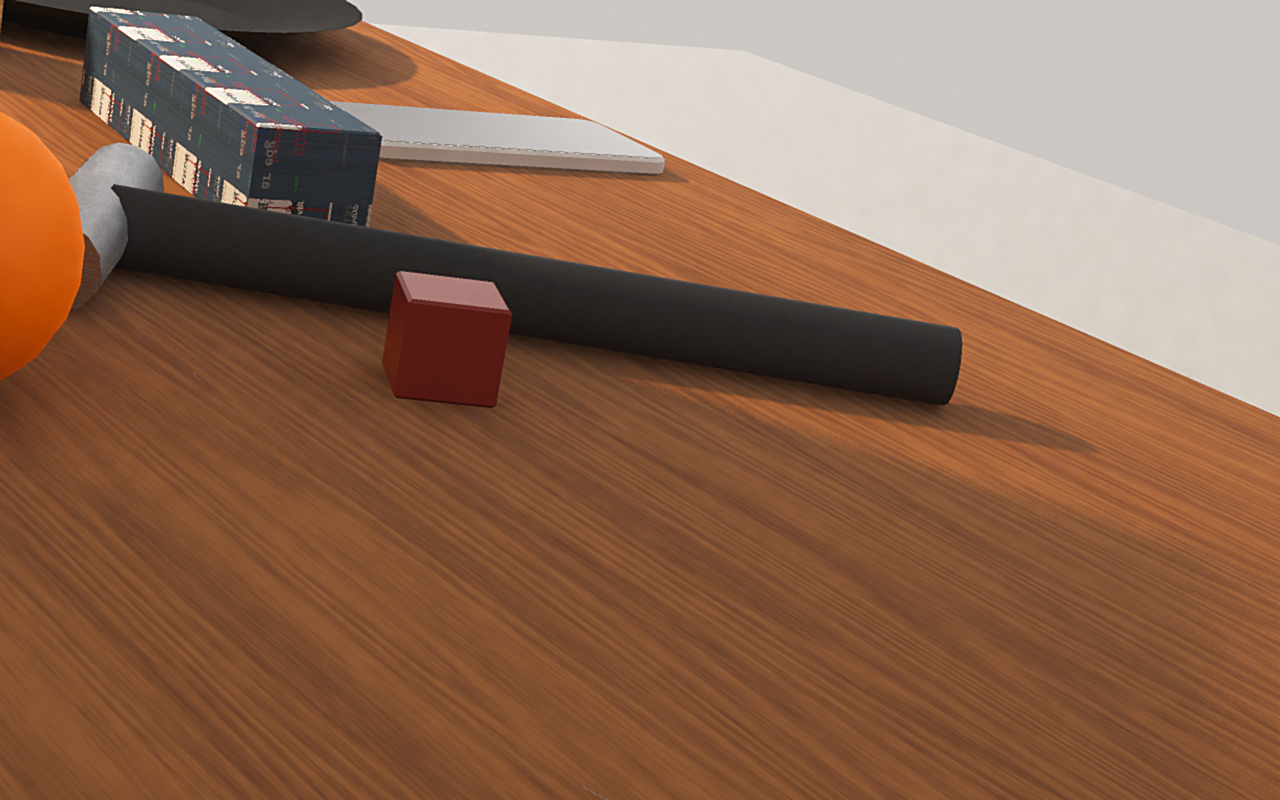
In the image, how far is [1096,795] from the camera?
45.3cm

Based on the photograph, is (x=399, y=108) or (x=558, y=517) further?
(x=399, y=108)

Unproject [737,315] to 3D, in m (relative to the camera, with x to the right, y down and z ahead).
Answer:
(0.030, -0.026, 0.683)

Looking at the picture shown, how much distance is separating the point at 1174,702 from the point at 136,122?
0.482 m

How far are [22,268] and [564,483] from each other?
0.476ft

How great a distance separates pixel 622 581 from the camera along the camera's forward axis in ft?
1.690

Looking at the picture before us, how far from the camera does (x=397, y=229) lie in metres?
0.792

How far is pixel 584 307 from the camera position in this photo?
678mm

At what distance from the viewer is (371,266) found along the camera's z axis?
2.204 ft

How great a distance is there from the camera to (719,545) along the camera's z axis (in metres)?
0.549

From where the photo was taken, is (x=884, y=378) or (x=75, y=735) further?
(x=884, y=378)

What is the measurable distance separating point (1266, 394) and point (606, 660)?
3.768 metres

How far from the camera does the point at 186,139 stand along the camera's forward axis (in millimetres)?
787

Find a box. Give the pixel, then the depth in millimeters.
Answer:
(226, 118), 754 millimeters

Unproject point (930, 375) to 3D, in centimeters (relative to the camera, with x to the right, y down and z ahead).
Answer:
(9.0, -0.8, 68.9)

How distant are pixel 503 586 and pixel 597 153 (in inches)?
18.62

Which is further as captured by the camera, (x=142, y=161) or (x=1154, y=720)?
(x=142, y=161)

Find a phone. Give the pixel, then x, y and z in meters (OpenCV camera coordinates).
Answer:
[503,140], at (-0.058, -0.109, 0.938)

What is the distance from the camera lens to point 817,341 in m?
0.685
